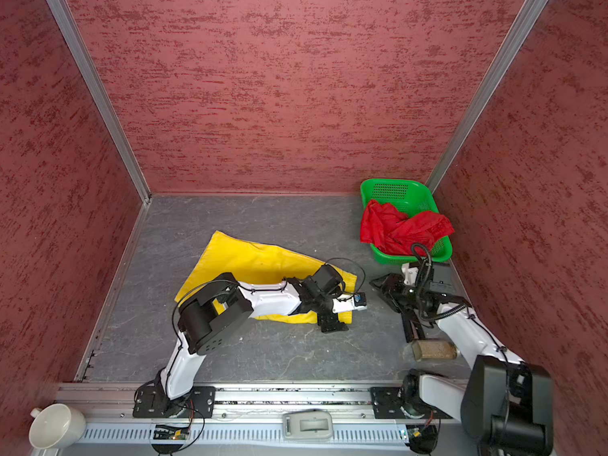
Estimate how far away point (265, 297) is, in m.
0.562
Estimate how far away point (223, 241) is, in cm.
104.3
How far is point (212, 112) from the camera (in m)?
0.978
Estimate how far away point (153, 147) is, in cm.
109.6
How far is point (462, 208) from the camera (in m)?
1.047
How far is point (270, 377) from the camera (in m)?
0.795
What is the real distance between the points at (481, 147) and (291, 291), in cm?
81.4
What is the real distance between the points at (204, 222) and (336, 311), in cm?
61.6
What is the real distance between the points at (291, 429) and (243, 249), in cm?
55.6
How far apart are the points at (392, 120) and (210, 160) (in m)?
0.674
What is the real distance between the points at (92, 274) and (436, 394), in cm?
96.9
